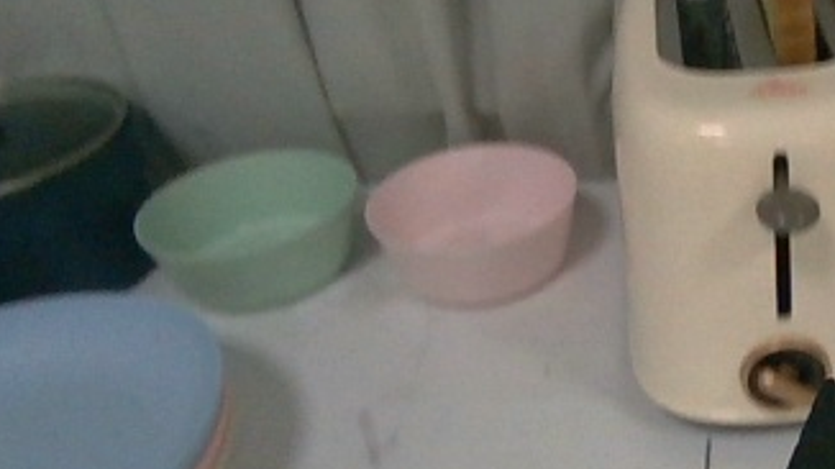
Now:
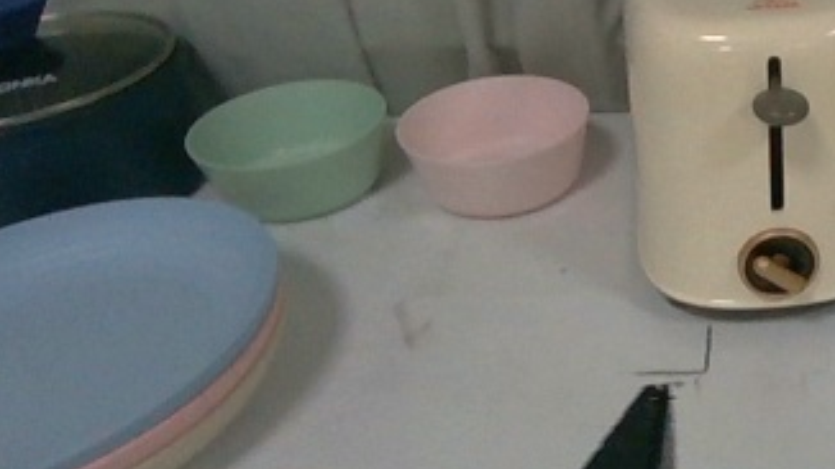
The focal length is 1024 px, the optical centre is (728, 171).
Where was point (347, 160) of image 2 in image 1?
[312, 242]
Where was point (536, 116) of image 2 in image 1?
[519, 191]
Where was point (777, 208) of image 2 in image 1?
[784, 315]
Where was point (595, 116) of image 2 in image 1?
[584, 186]
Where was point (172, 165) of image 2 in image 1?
[122, 248]
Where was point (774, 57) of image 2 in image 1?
[780, 153]
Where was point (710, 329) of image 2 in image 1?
[710, 443]
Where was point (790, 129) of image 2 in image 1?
[798, 233]
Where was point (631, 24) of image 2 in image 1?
[621, 103]
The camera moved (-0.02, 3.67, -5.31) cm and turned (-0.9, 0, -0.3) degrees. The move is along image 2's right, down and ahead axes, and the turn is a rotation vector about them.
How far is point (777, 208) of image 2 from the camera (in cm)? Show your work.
In image 1: (784, 315)
Lens distortion: small
Without the rotation = (784, 315) rotated by (0.9, 0, 0.3) degrees = (783, 299)
Shift in y = 299 - 208 = 91 px
Pixels from centre = 299 - 171 = 128 px
Depth = (focal length * move down - pixels from centre * move ahead) / shift = (1024 * 3.67 - 128 * (-5.31)) / 91 = (3758.08 - (-679.68)) / 91 = 4437.76 / 91 = 48.8 cm
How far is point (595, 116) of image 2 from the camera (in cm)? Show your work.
In image 1: (584, 186)
Lens distortion: small
Without the rotation = (584, 186) rotated by (0.9, 0, 0.3) degrees = (584, 169)
Shift in y = 169 - 116 = 53 px
Pixels from centre = 169 - 171 = -2 px
Depth = (focal length * move down - pixels from centre * move ahead) / shift = (1024 * 3.67 - (-2) * (-5.31)) / 53 = (3758.08 - 10.62) / 53 = 3747.46 / 53 = 70.7 cm
